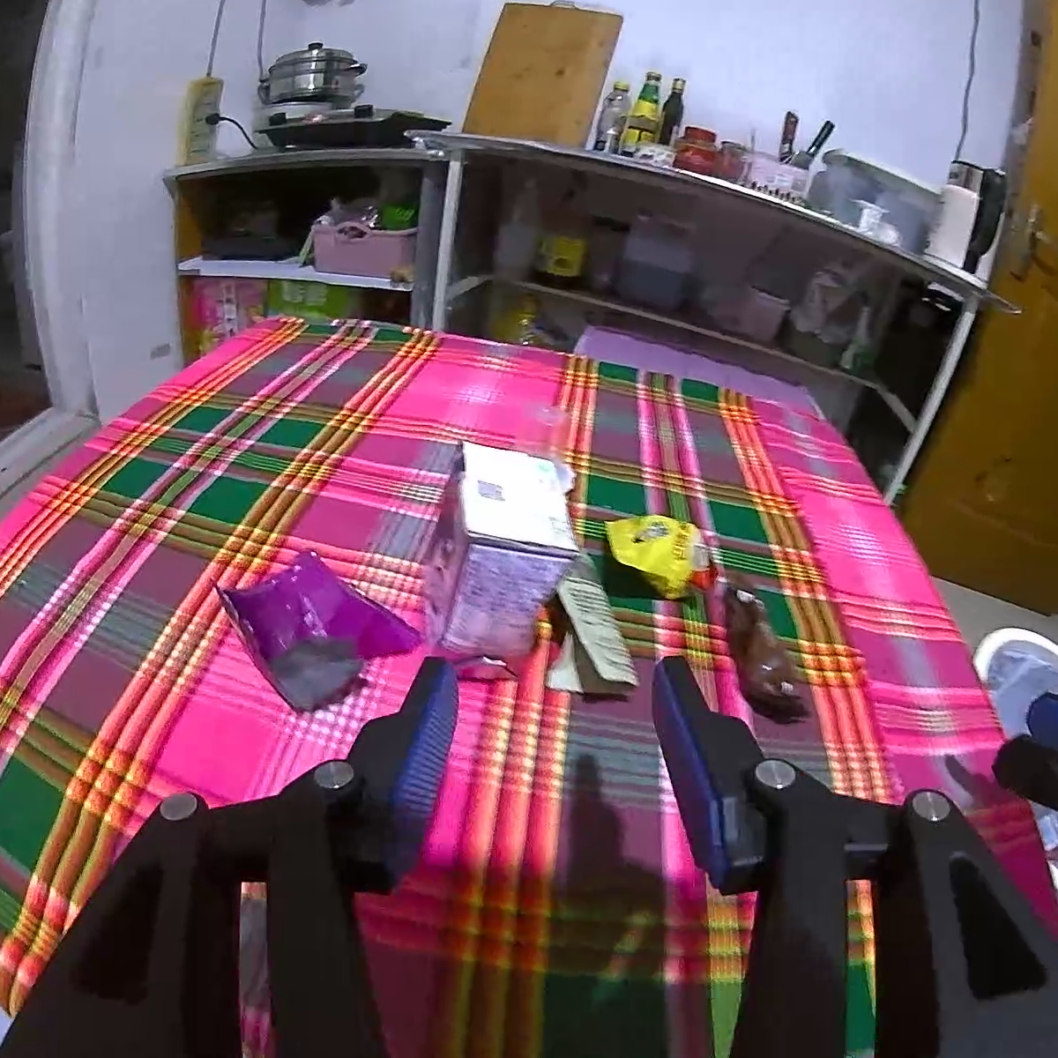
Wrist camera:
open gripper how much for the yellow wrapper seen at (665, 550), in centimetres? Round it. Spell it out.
Four centimetres.
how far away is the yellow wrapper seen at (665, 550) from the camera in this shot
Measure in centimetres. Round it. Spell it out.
Twenty-four centimetres.
